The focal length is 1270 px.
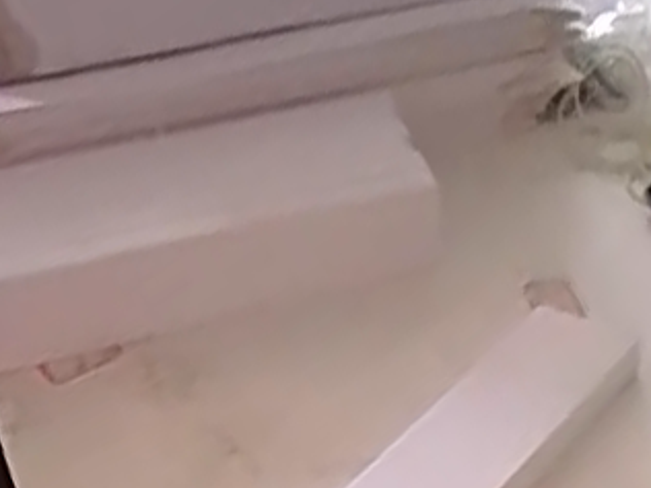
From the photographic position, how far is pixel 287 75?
68.7 centimetres

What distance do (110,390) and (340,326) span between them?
11.1 centimetres

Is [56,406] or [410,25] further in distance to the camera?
[410,25]

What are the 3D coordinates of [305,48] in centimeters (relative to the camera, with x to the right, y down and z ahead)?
(-1.1, -10.7, 69.0)

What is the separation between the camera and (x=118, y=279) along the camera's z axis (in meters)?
0.597

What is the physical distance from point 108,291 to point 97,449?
3.31 inches

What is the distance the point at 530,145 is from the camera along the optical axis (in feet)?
2.301

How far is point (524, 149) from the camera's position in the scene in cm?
69.7

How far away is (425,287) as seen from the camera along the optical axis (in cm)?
62.1

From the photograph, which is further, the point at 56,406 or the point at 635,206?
the point at 635,206

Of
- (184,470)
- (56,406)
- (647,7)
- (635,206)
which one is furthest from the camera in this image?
(647,7)

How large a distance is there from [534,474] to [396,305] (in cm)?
13.3

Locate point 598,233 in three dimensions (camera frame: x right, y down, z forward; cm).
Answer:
(14.1, -0.5, 65.0)

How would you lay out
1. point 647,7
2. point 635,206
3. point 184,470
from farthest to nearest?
point 647,7, point 635,206, point 184,470

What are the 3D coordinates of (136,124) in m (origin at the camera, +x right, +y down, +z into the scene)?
(-0.100, -0.064, 0.677)

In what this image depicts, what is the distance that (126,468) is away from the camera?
1.740ft

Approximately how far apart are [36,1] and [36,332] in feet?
0.645

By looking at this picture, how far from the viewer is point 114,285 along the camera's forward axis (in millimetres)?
597

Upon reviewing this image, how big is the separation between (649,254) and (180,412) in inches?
9.88

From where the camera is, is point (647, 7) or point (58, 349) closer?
point (58, 349)

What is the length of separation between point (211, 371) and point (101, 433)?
5.6 cm

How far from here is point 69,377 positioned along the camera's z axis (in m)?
0.593

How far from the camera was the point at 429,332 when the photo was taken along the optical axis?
58.8 centimetres
